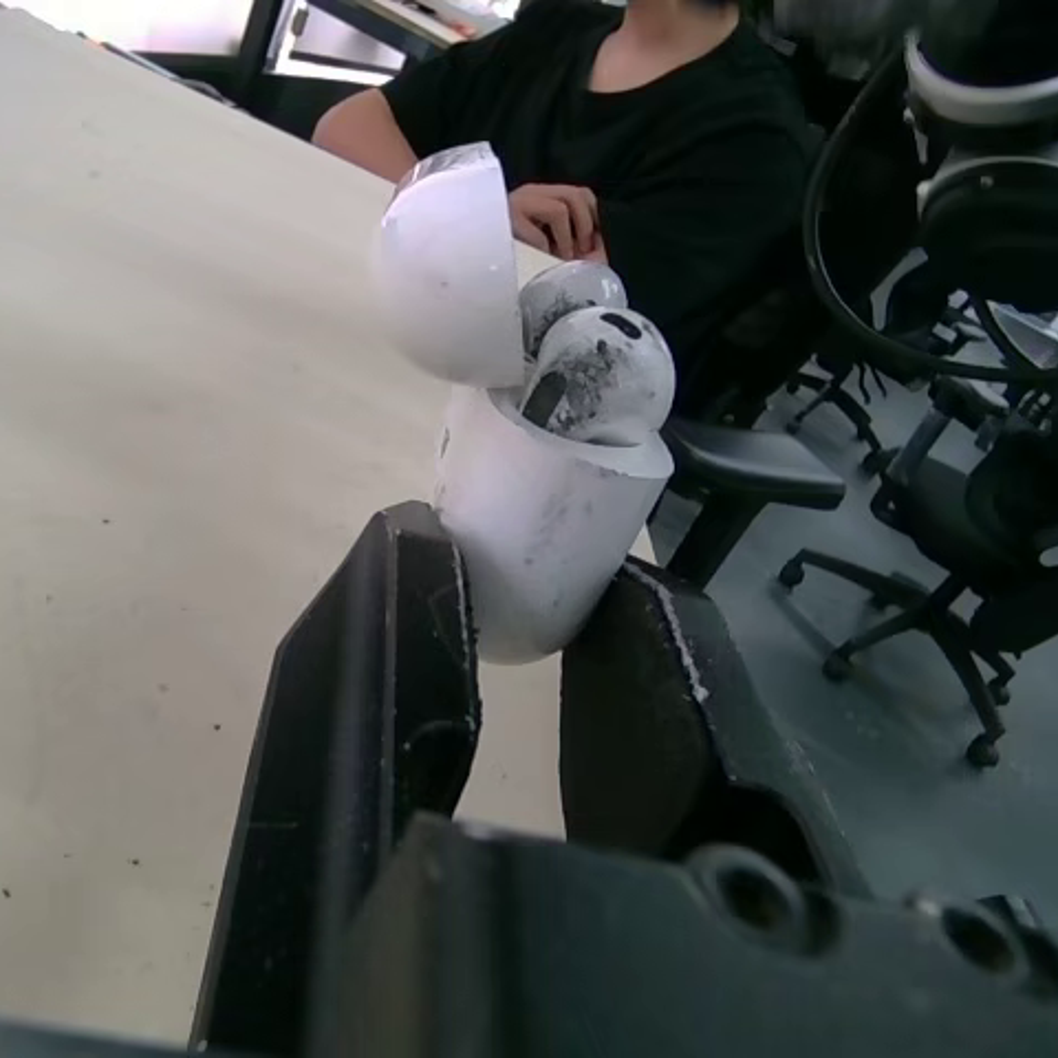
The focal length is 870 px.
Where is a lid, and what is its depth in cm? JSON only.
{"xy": [452, 258], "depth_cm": 7.4}
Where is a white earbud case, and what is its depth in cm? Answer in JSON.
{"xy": [541, 508], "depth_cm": 7.8}
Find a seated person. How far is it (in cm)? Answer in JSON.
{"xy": [653, 133], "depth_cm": 88.6}
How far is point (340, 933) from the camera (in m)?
0.06
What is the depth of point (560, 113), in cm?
92.9
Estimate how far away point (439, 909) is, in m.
0.05
